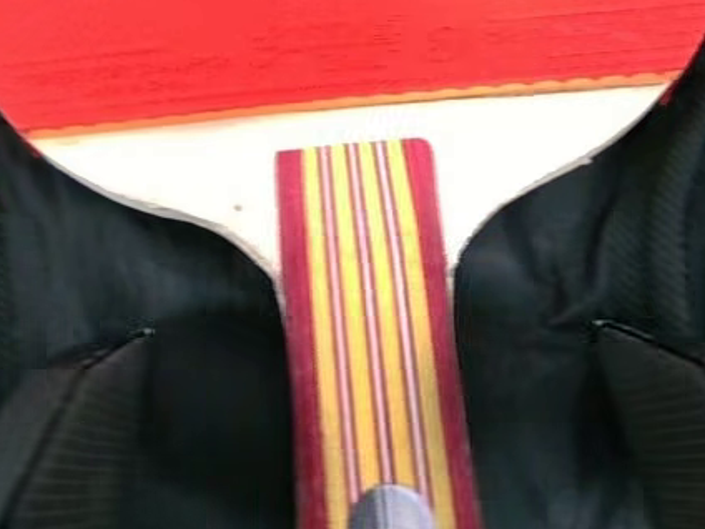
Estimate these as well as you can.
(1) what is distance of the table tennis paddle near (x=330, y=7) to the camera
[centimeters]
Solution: 10.8 cm
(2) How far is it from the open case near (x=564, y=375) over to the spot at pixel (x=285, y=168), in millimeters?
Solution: 57 mm
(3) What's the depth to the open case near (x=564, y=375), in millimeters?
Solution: 111 mm
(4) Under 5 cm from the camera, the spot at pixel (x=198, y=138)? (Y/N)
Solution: N
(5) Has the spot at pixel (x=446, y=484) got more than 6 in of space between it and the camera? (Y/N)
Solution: N
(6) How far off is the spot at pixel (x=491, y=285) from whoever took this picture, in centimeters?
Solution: 11.5 cm
